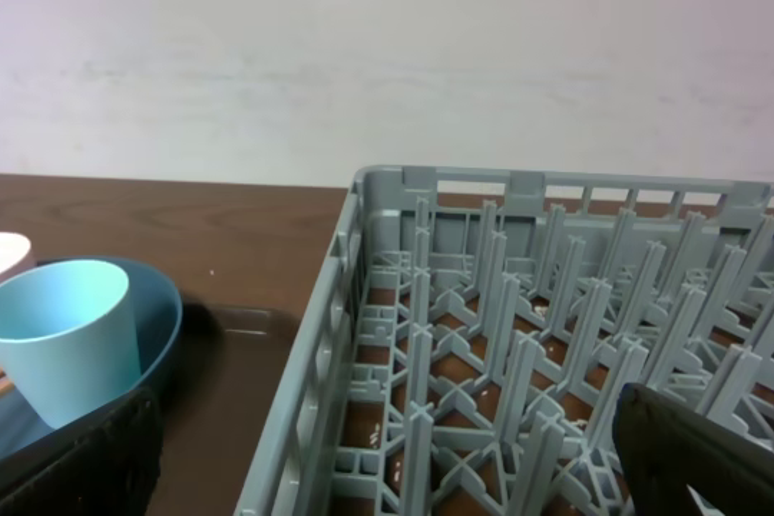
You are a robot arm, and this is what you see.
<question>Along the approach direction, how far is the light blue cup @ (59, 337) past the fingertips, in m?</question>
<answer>0.115 meters</answer>
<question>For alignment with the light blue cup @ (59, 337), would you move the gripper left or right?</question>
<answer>Left</answer>
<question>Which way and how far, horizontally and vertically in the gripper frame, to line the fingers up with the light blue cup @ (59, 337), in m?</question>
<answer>Left by 0.155 meters / down by 0.058 meters</answer>
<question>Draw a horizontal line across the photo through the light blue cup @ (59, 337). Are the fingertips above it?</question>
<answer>No</answer>
